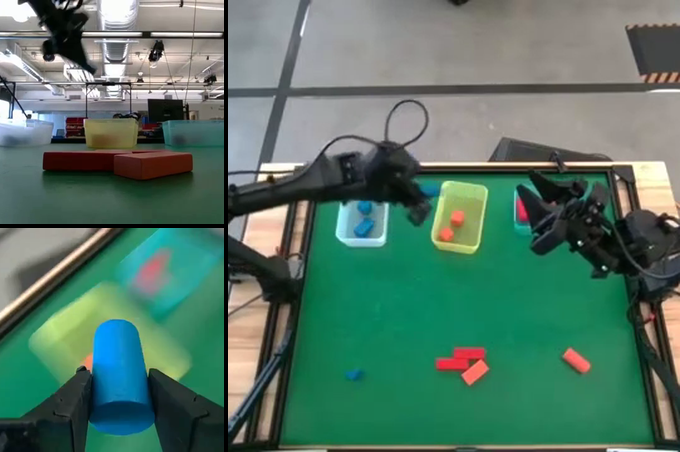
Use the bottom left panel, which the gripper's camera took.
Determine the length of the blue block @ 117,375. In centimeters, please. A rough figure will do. about 6 cm
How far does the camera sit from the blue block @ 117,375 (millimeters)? about 92 mm
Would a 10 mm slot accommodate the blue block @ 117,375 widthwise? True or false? false
